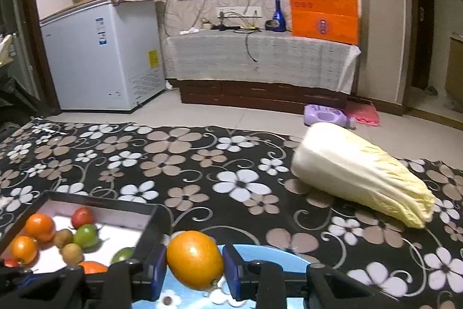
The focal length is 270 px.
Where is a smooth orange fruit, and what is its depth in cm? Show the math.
Pixel: (193, 256)
Opposite edges: (172, 272), (218, 249)
Size in pixels = sqrt((218 - 172)^2 + (272 - 249)^2) = 51 px
Actual size ≈ 2.7 cm
Distance = focal length * actual size / size in pixels = 270 * 2.7 / 51 = 14.3 cm
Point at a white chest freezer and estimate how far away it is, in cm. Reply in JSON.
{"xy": [103, 49], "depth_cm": 162.1}
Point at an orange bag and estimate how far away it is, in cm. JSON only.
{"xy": [324, 6], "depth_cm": 112.2}
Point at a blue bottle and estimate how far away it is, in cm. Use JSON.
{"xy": [278, 16], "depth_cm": 147.8}
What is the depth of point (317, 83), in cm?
141.9
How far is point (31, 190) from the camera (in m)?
0.412
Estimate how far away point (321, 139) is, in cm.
29.6
